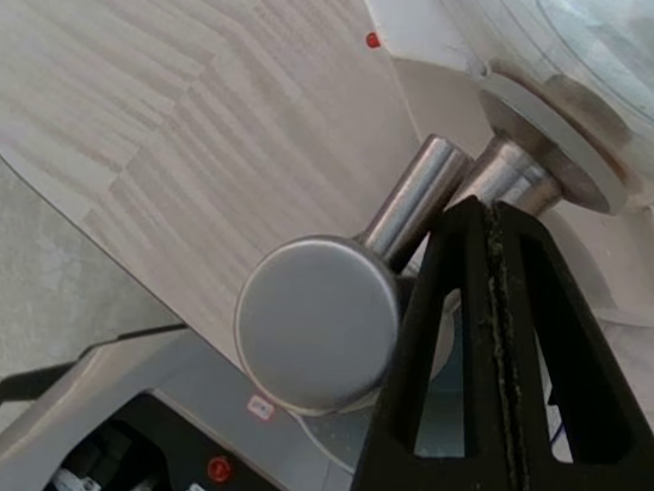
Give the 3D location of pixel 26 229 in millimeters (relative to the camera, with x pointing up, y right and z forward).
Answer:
(25, -510, 1375)

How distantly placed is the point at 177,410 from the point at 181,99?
2.160ft

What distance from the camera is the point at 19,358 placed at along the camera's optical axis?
136.4 cm

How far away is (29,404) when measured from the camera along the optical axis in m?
1.084

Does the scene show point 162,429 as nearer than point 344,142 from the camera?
No

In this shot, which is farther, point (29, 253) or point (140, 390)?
point (29, 253)

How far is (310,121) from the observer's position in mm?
410

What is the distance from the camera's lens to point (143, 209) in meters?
0.428

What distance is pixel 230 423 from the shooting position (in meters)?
0.985

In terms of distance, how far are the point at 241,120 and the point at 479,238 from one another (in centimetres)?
31.6

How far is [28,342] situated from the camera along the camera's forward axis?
1363 millimetres

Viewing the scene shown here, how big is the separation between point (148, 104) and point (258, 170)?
7.3 cm

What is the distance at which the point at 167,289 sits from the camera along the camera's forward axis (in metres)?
0.420

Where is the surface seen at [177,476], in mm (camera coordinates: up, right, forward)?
(-297, -190, 1004)

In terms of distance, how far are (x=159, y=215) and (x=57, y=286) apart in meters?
0.999

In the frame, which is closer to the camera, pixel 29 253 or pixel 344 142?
pixel 344 142

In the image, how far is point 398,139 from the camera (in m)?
0.397
